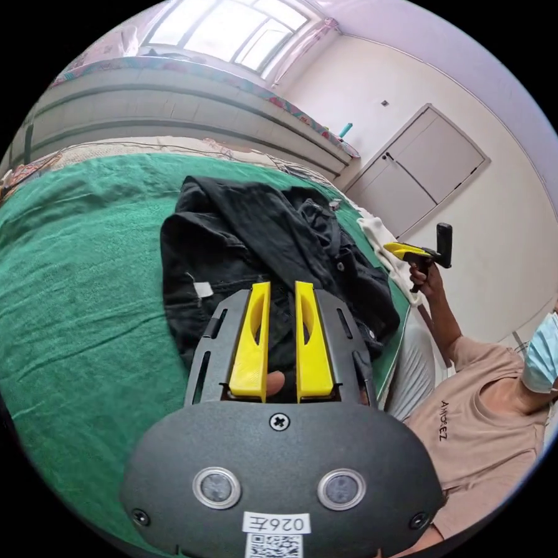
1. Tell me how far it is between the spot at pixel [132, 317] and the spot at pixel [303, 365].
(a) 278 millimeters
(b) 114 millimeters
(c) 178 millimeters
c
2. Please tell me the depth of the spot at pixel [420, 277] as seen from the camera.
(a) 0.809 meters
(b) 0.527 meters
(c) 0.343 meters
c
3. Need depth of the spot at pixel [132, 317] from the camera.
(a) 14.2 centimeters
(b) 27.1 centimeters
a
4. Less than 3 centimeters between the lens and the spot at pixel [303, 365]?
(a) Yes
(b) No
b
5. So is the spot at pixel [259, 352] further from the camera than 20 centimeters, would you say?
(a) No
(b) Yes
a
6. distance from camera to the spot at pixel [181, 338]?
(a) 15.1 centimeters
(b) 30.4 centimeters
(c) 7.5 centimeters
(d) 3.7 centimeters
a
